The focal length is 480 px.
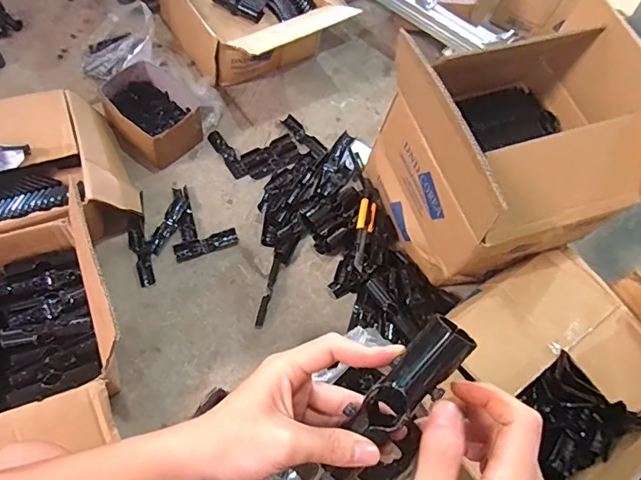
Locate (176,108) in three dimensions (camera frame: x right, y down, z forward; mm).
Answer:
(-325, -291, 1039)

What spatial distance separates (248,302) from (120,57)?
0.639 metres

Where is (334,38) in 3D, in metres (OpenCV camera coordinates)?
(0.026, -0.513, 1.271)

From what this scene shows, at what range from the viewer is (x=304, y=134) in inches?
43.05

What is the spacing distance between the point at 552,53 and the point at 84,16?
1025 mm

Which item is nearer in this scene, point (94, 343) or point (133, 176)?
point (94, 343)

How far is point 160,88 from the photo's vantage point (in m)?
1.044

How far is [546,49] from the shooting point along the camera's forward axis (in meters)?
0.903

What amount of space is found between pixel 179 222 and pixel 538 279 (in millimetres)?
654

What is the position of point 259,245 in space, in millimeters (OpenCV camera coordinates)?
(-125, 13, 933)

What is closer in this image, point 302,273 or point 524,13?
point 302,273

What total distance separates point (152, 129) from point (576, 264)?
865 mm

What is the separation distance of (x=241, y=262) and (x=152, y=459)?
633 mm

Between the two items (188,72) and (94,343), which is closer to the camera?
(94,343)

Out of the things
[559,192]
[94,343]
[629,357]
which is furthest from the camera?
[629,357]

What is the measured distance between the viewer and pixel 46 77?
1.098m

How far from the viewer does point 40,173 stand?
2.725ft

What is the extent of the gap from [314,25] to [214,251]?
522mm

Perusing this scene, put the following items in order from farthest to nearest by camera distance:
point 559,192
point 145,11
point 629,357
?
1. point 145,11
2. point 629,357
3. point 559,192

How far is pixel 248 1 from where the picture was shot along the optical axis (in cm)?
114.7

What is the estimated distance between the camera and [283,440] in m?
0.293

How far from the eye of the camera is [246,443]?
290mm

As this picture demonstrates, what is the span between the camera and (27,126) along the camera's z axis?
2.746 feet
